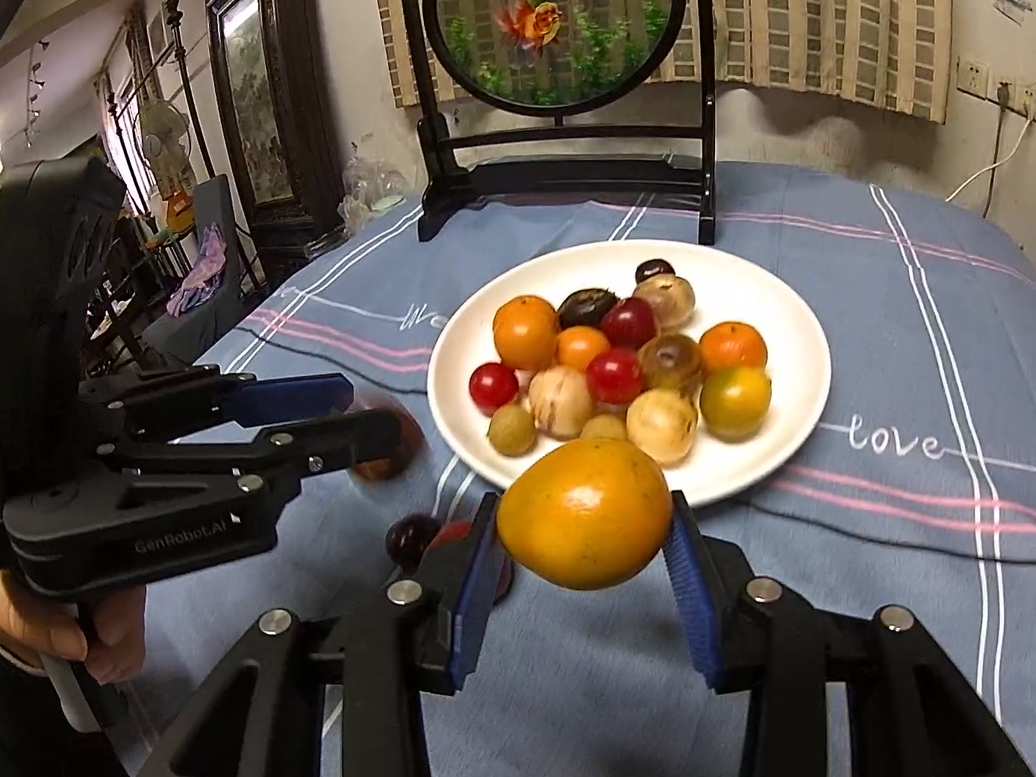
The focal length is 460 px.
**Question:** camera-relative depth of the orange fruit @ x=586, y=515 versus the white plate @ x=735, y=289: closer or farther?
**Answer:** closer

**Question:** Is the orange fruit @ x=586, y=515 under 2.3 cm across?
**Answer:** nope

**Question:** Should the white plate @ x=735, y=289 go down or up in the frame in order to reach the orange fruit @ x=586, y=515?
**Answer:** down

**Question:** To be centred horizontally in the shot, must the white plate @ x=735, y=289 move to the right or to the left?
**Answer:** left

